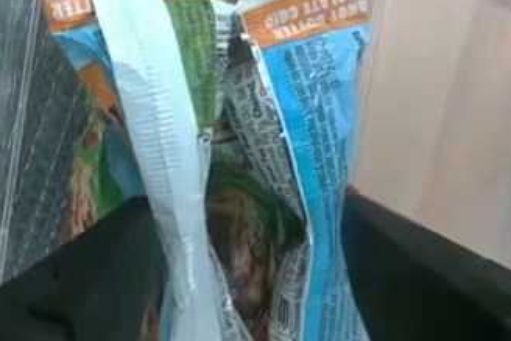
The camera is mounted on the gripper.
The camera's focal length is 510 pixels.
Which way is the white-backed wrapper @ (165, 172), left or right of the gripper jaws?
a. right b. left

b

